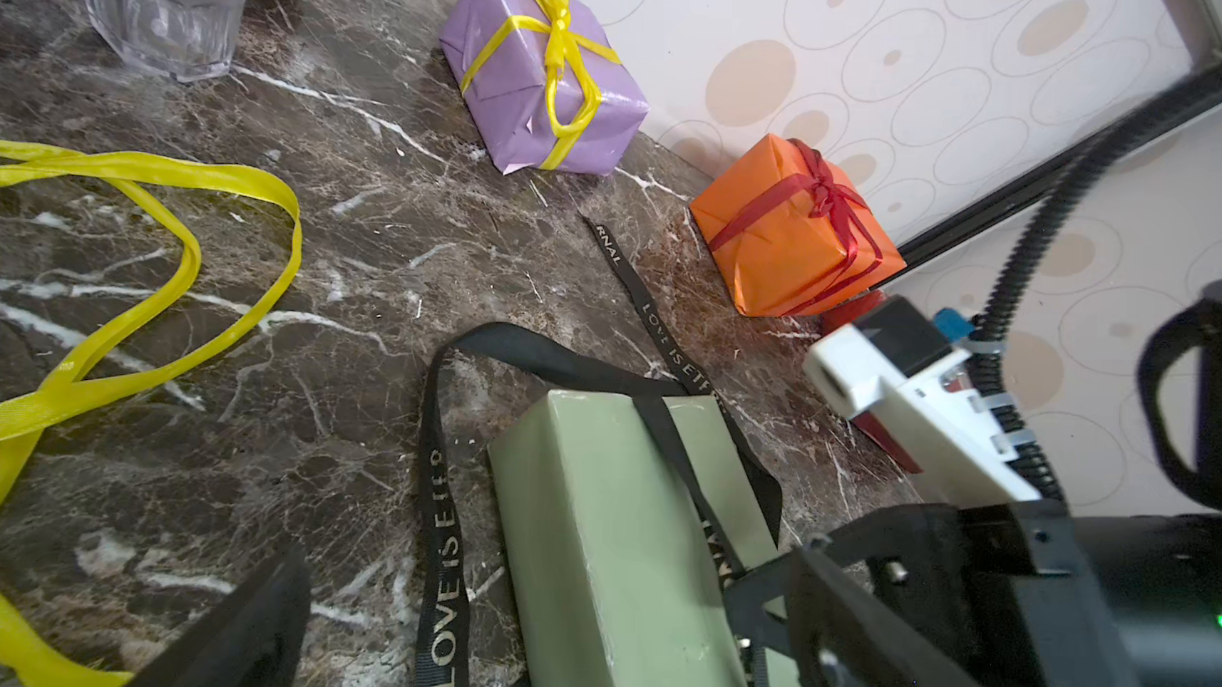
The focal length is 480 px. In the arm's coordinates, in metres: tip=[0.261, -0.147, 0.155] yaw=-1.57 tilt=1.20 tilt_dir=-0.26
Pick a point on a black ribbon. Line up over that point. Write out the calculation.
Black ribbon: at (445, 569)
Where the gripper would land: (339, 638)
Gap right in the image ≈ 0.040 m
Gap up in the image ≈ 0.027 m
Image right, in the arm's axes = (cos(yaw), sin(yaw)) = (cos(-1.57), sin(-1.57)) = (0.001, -1.000)
Image up, in the arm's axes = (-sin(yaw), cos(yaw)) = (1.000, 0.001)
Move = gap right × image right + gap up × image up = 0.040 × (0.001, -1.000) + 0.027 × (1.000, 0.001) = (0.027, -0.040) m
Target = tip + move = (0.261, -0.147) + (0.027, -0.040) = (0.288, -0.187) m
Length of the move = √(0.027² + (-0.040)²) = 0.048 m
Lined up before the move (within 0.02 m)? 0.048 ≥ 0.02, so no
